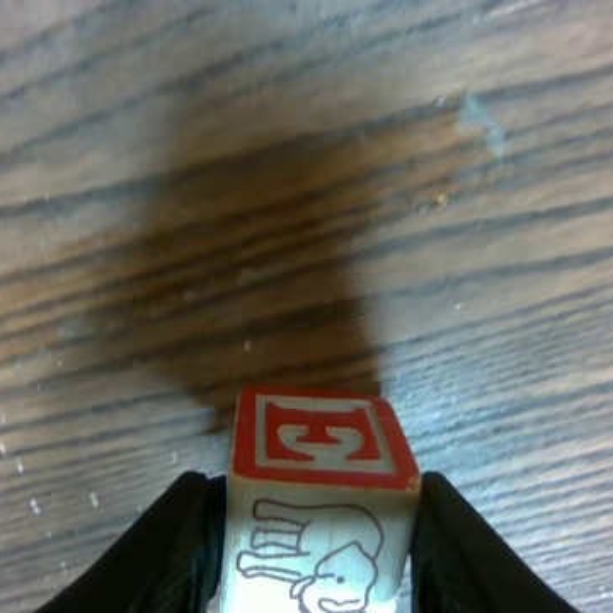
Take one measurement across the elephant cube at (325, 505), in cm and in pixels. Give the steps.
Real size ≈ 2.9 cm
Endpoints: (229, 498), (414, 513)
Size in pixels = √((414 − 229)² + (513 − 498)²) = 186 px
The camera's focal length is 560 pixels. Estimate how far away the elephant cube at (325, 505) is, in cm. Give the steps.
Depth = focal length × real size / size in pixels = 560 × 2.9 / 186 = 8.7 cm
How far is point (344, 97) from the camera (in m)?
0.09
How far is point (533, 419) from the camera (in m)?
0.12
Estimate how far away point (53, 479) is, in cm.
11.6
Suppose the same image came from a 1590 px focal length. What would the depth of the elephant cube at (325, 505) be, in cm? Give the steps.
Depth = focal length × real size / size in pixels = 1590 × 2.9 / 186 = 24.8 cm
